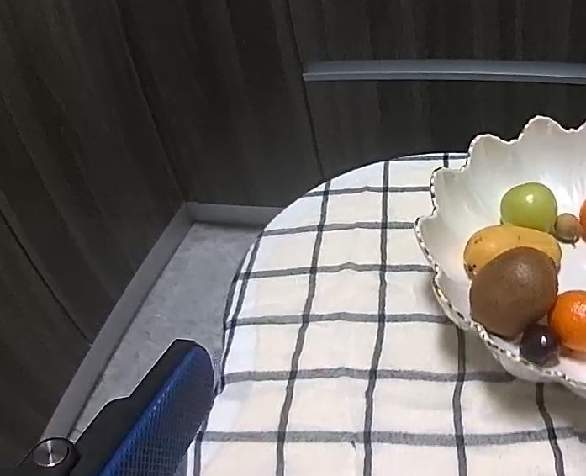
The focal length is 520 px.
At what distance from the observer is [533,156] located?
0.43m

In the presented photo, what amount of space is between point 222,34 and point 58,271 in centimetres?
53.5

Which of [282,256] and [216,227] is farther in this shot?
[216,227]

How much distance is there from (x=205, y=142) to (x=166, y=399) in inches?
42.01

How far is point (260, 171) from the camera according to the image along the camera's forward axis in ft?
3.69

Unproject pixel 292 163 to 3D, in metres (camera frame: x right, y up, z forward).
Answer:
(-0.003, 0.154, 1.080)

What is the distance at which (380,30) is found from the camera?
0.81 m

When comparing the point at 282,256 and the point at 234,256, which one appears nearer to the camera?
the point at 282,256

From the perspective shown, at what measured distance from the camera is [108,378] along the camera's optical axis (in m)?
1.04

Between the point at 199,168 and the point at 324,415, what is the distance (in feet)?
3.01

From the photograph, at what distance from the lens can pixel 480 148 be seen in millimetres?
421

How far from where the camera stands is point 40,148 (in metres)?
0.84

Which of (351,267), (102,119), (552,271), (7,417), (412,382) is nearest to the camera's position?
(552,271)

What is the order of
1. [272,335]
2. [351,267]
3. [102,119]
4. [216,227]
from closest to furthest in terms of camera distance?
1. [272,335]
2. [351,267]
3. [102,119]
4. [216,227]

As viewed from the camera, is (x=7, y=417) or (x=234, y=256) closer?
(x=7, y=417)

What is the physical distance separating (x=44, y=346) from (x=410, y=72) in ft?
2.71

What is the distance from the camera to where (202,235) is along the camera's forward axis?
131.2 cm

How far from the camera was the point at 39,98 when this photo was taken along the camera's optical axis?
81.6 cm

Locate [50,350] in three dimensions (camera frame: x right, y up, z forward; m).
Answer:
(-0.466, -0.211, 0.883)

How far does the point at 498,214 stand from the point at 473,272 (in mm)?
80

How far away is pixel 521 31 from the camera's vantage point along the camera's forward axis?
2.359 feet

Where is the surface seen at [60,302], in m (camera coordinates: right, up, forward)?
(-0.450, -0.126, 0.917)

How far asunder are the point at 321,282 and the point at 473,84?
55.3cm
